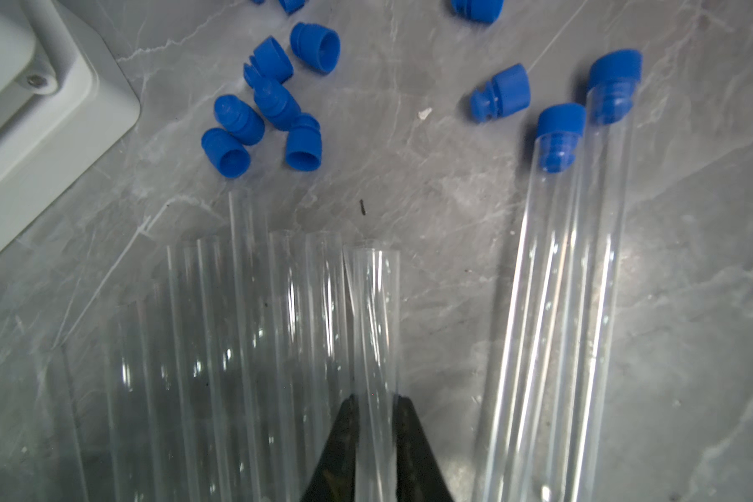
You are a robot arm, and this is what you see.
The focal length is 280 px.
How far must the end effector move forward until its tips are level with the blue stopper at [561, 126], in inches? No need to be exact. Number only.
2
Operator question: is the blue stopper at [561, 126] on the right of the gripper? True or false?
True
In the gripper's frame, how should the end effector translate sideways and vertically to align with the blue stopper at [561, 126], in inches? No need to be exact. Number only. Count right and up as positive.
3, 3
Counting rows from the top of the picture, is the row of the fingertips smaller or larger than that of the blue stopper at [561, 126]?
Larger
